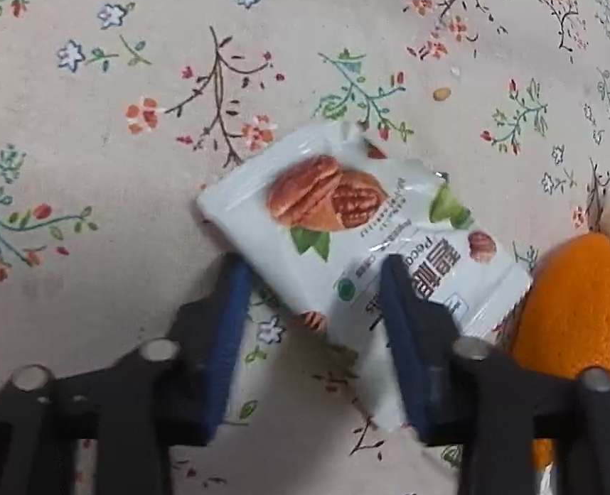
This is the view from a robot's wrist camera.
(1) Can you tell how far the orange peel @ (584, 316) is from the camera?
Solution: Approx. 14 centimetres.
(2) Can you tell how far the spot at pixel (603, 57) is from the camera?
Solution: Approx. 20 centimetres.
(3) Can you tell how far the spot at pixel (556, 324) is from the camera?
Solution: Approx. 15 centimetres.
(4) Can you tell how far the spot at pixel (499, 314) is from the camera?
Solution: Approx. 14 centimetres.
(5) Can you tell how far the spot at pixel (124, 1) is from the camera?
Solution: Approx. 11 centimetres.
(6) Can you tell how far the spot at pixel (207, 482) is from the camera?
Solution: Approx. 12 centimetres.
